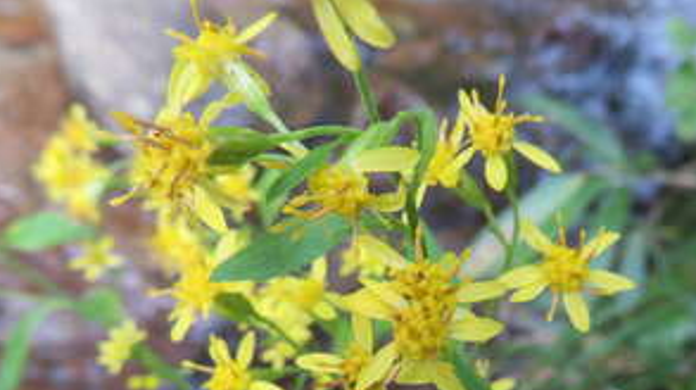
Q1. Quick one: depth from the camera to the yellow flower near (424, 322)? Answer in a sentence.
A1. The distance from the camera to the yellow flower near (424, 322) is 147 mm.

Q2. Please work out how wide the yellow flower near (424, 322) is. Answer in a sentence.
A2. The real-world width of the yellow flower near (424, 322) is close to 18 mm.

